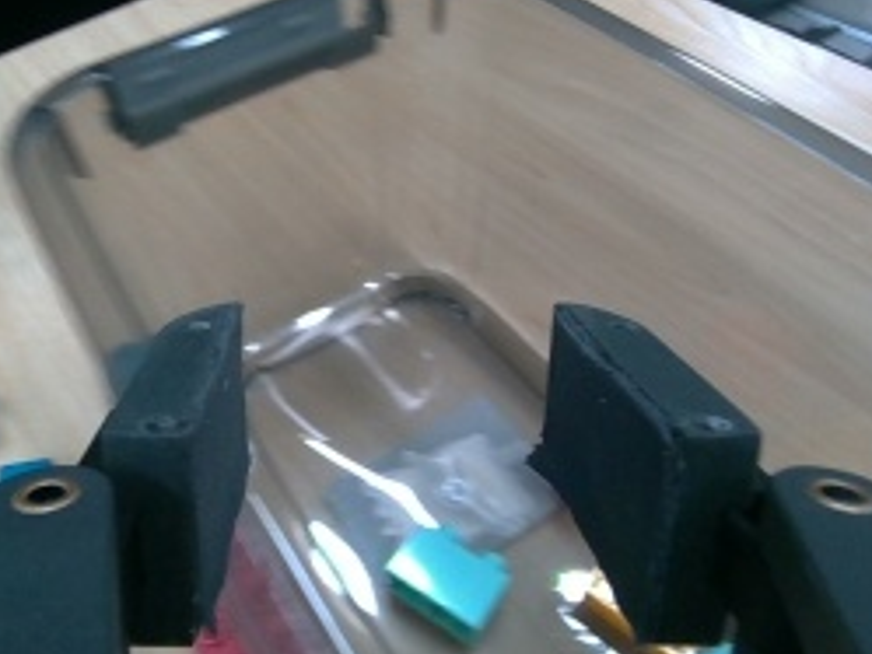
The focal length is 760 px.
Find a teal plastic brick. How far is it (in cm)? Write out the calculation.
Pixel: (443, 582)
Endpoints: (396, 553), (494, 608)
Size in the image = √((494 − 396)² + (608 − 553)²) = 112 px
Real size ≈ 3.2 cm
Distance from the camera = focal length × real size ÷ size in the image = 760 × 3.2 ÷ 112 = 21.7 cm
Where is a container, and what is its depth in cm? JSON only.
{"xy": [719, 183], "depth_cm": 20.1}
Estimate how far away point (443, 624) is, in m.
0.230
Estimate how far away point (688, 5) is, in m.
0.451
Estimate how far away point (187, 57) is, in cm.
22.7
